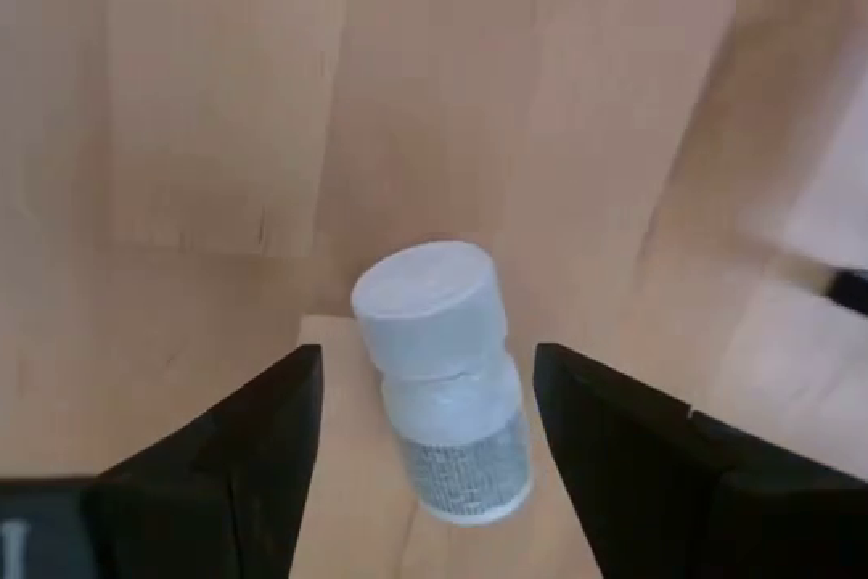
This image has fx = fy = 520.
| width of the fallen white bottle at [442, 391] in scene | 3.1 cm |
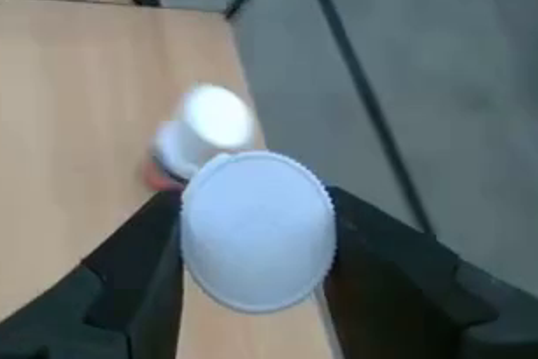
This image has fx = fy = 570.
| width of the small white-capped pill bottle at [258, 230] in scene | 2.6 cm |
